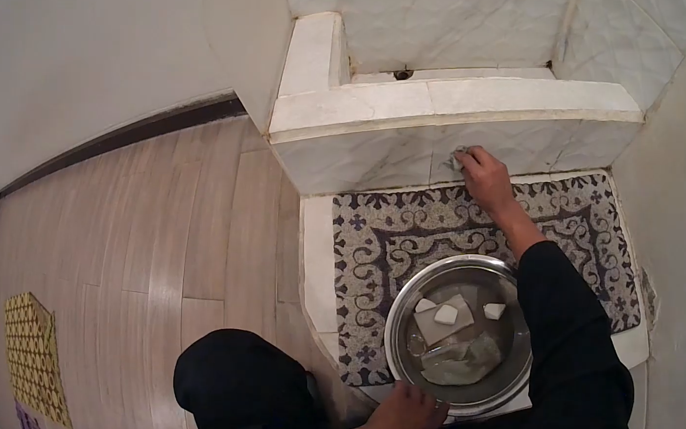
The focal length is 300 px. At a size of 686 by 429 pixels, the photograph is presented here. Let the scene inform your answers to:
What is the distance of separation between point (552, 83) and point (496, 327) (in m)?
0.486

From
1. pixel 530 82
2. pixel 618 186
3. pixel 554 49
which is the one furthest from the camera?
pixel 554 49

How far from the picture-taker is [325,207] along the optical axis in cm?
64.7

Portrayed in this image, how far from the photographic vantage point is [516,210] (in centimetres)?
43.6

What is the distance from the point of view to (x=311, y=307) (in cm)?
58.0

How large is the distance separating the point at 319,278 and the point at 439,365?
0.283 meters

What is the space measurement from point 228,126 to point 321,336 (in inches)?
29.53

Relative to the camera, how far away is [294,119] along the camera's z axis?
495mm

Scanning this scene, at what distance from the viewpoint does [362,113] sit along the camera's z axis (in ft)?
1.541

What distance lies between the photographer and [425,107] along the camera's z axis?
45.4 centimetres

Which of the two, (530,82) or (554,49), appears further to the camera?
(554,49)

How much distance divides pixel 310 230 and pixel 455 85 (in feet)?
1.337

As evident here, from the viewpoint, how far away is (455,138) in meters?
0.493

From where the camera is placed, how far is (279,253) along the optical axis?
0.747 m

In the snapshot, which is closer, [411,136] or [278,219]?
[411,136]

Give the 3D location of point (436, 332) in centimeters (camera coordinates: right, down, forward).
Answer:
(16.0, 21.1, 48.7)

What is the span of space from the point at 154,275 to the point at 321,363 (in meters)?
0.554

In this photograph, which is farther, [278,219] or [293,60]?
[278,219]

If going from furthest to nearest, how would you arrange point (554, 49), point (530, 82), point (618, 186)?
point (554, 49) → point (618, 186) → point (530, 82)

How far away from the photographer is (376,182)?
63.0 cm

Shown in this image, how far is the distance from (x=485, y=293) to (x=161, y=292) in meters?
0.828

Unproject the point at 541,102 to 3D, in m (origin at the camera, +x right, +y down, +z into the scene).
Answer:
(0.344, -0.194, 0.418)

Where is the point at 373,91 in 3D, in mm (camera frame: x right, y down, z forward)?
(51, -213, 490)
